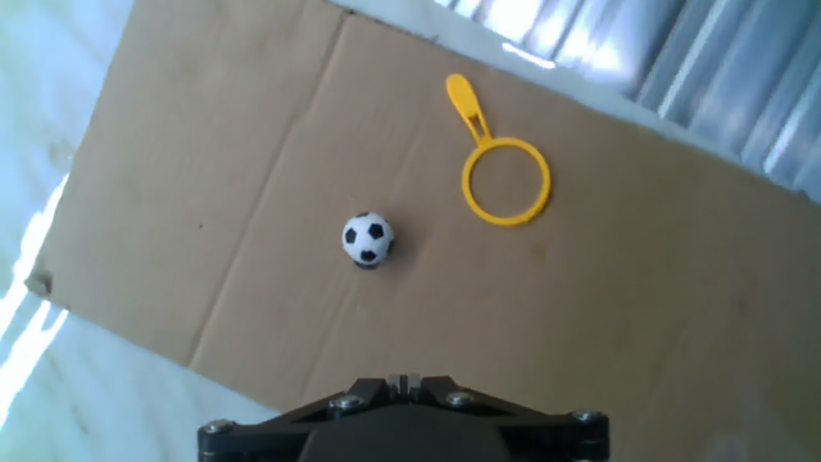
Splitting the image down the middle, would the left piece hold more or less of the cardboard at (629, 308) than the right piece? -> less
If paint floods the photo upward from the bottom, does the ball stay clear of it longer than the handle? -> no
